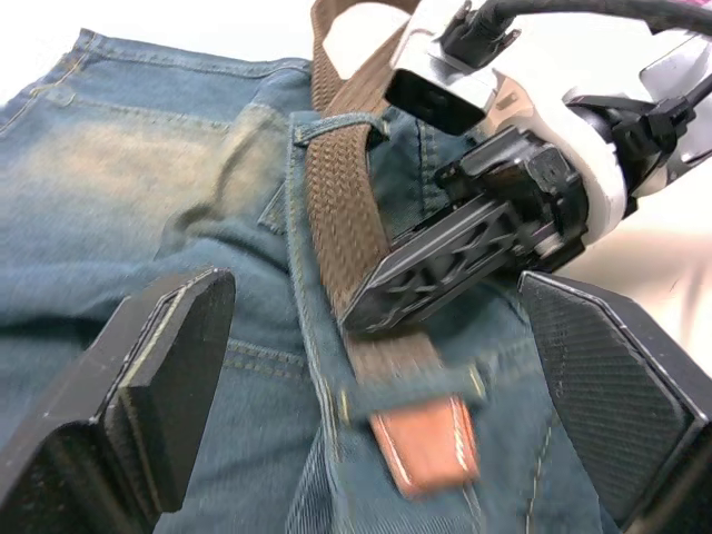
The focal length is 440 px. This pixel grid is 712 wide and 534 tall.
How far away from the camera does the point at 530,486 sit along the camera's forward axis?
166mm

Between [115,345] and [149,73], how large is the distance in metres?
0.332

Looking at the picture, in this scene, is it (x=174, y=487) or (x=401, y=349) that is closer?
(x=174, y=487)

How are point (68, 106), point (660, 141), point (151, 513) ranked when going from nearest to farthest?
point (151, 513) < point (660, 141) < point (68, 106)

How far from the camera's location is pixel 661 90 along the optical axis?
0.176 m

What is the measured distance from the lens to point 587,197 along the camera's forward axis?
0.168 metres

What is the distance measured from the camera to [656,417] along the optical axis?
6.1 centimetres

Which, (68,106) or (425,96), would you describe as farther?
(68,106)

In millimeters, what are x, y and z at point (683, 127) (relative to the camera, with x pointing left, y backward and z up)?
(-125, -164, 53)

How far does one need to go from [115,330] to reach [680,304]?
29.5 centimetres

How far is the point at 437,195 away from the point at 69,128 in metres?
0.253

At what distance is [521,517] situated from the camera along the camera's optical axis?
16.1 cm

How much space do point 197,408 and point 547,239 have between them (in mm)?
146

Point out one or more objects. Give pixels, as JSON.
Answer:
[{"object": "braided belt", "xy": [340, 211]}]

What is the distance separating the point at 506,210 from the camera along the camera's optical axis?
16.9 cm

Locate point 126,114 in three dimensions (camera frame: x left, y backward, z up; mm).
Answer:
(163, -306, 108)

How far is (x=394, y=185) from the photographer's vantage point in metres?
0.234

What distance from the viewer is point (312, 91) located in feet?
1.007
